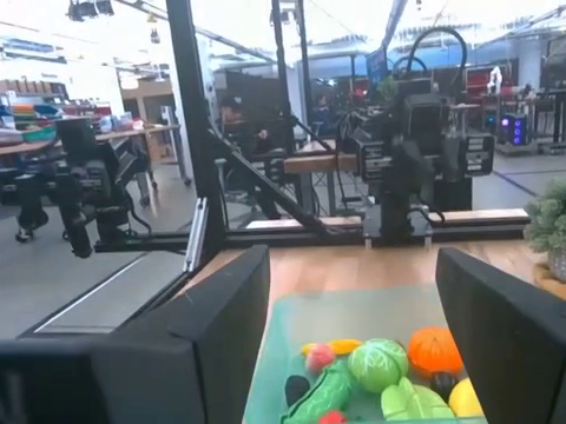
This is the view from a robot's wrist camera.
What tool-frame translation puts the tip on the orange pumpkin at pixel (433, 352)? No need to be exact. Right 10 cm, down 19 cm, forward 19 cm.
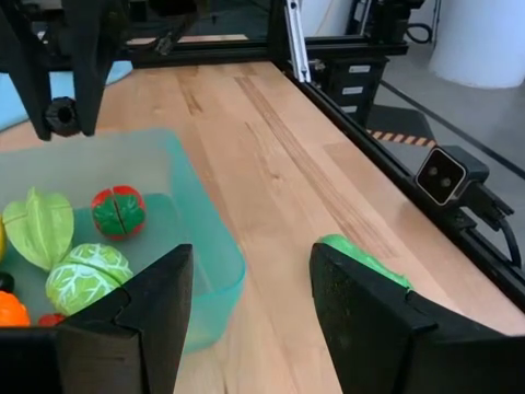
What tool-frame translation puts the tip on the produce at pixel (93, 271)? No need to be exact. Left 9 cm, down 6 cm, forward 10 cm.
